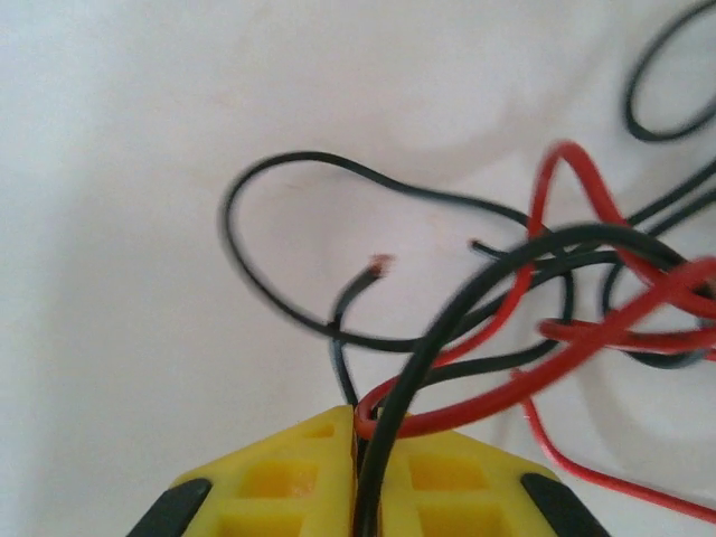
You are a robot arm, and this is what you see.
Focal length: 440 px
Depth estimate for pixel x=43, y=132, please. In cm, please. 19.3
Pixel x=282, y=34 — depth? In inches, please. 6.6
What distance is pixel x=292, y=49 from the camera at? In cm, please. 16.6
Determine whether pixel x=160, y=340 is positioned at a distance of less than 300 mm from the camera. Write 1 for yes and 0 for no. 1
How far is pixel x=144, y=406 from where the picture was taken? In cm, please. 15.7
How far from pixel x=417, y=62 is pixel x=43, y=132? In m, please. 0.166
